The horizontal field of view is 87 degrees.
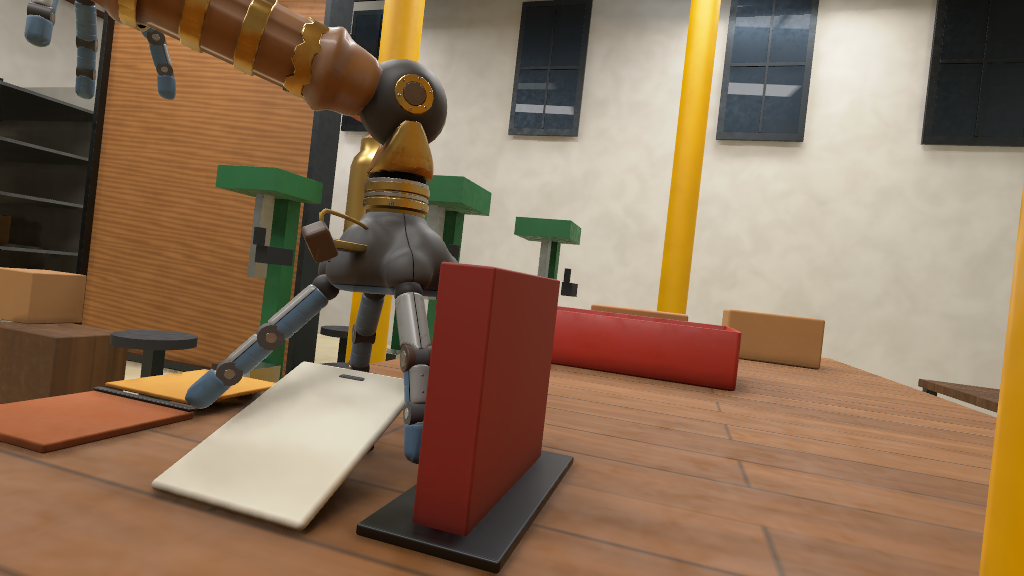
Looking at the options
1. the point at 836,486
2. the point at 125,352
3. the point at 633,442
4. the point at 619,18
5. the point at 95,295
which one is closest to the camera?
the point at 836,486

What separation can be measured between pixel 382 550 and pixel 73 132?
7.44m

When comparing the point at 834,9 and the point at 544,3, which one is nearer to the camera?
the point at 834,9

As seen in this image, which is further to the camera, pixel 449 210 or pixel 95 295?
pixel 95 295

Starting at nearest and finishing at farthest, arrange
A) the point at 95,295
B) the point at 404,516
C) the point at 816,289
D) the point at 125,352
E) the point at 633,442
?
1. the point at 404,516
2. the point at 633,442
3. the point at 125,352
4. the point at 95,295
5. the point at 816,289

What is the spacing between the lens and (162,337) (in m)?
2.75

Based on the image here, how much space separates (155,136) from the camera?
14.832ft

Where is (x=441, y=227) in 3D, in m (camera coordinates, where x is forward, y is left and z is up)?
(3.081, 0.402, 0.345)

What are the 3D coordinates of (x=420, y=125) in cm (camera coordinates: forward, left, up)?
(47.5, 8.0, 14.3)

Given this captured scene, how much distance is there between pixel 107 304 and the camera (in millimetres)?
4624

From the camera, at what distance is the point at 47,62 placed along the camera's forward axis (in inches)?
284.72

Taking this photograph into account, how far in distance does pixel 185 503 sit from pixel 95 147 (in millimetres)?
5616

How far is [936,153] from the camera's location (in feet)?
18.34

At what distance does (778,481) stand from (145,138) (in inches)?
213.20

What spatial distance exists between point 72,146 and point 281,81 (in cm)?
718.5

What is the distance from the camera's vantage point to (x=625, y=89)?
21.512ft

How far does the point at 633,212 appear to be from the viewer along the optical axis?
648.4 centimetres

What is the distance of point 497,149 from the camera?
702.3 centimetres

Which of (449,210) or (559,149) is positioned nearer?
(449,210)

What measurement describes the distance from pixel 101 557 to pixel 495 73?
24.215 ft

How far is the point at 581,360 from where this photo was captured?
1.27 metres

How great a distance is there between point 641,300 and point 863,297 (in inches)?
90.46

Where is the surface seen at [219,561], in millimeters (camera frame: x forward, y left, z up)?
(307, 166, -155)
